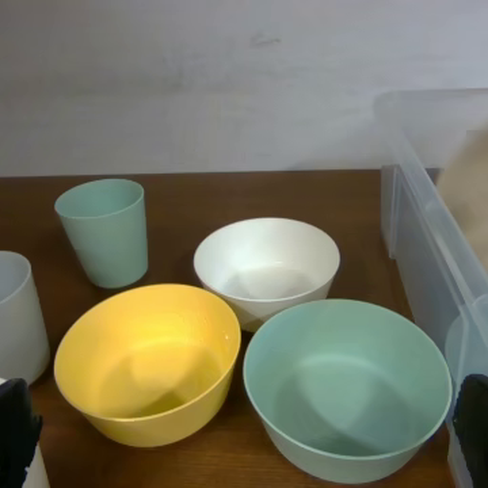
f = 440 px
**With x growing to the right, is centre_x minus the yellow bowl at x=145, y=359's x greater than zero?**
yes

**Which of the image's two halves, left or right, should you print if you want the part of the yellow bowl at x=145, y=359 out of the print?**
right

